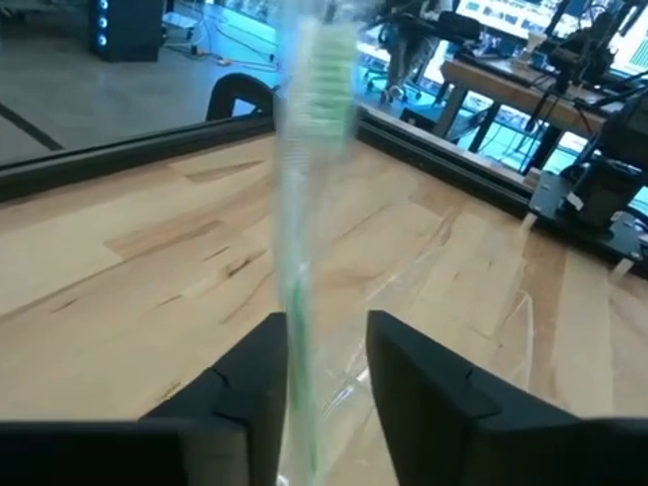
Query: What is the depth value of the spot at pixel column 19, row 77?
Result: 251.6 cm
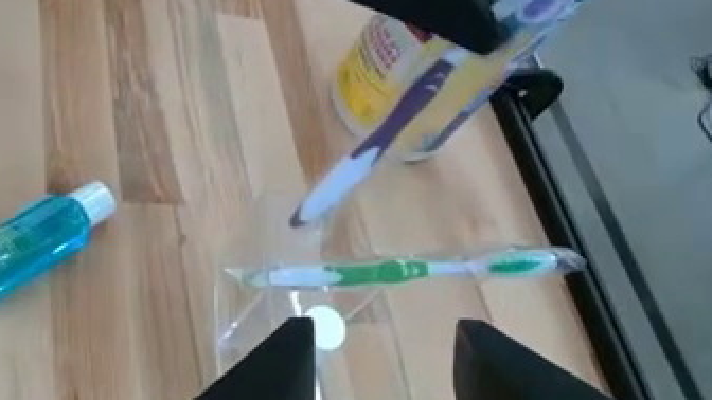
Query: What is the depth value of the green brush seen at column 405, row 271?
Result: 35.4 cm
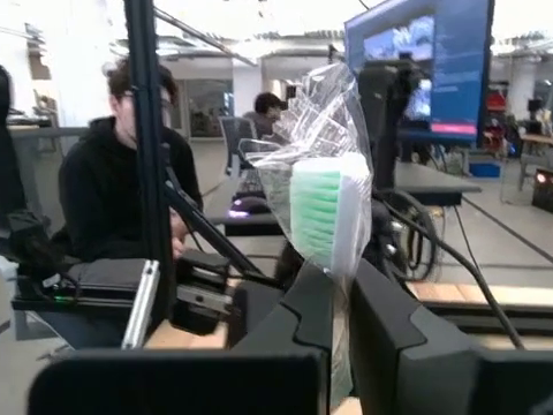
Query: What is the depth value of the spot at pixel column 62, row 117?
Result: 318.2 cm
